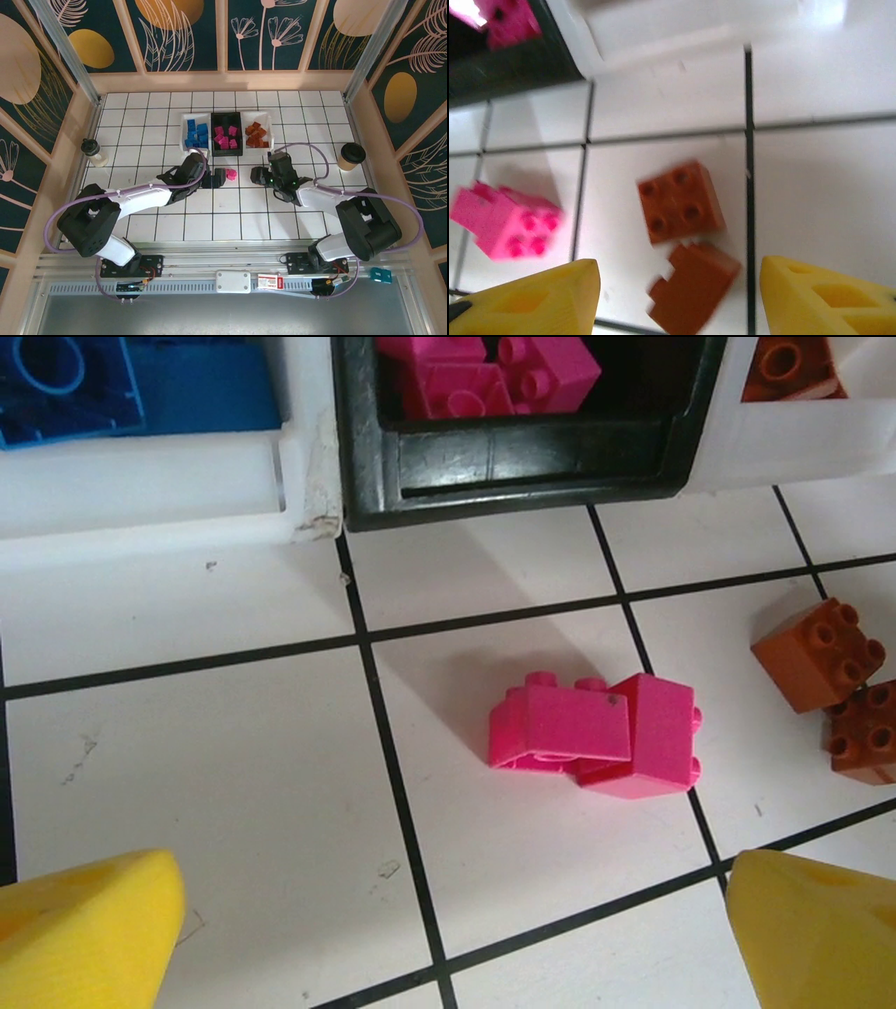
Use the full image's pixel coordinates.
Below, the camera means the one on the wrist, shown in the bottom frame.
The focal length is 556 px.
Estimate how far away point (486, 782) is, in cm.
17.4
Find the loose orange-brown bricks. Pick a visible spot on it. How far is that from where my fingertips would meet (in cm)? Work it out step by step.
Where the fingertips would meet: pixel (454, 877), depth ~ 9.4 cm
Loose orange-brown bricks: pixel (817, 653), depth ~ 20.0 cm
Ahead = object depth - fingertip depth = 20.0 - 9.4 = 10.6 cm
Right of the fingertips ~ 13.4 cm
Down from the fingertips ~ -4.2 cm
Straight-line distance = sqrt(ahead**2 + right**2 + down**2) = sqrt(10.6**2 + 13.4**2 + (-4.2)**2) = 17.6 cm
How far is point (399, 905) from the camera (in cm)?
15.6
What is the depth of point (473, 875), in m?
0.164
